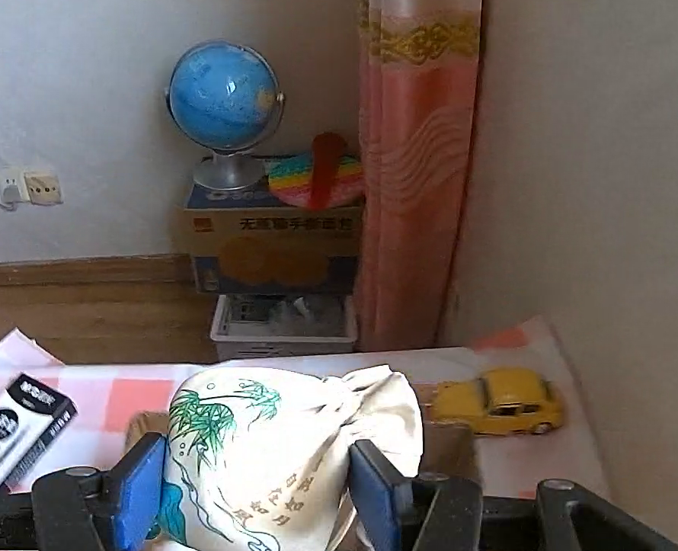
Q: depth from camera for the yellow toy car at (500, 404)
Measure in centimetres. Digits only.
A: 41.6
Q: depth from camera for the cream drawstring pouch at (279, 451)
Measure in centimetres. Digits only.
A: 12.8
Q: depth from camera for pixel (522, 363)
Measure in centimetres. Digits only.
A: 50.4
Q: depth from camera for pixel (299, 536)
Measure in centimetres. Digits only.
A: 12.4
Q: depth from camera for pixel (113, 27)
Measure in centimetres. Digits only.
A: 100.8
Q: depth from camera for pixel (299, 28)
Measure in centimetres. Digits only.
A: 105.2
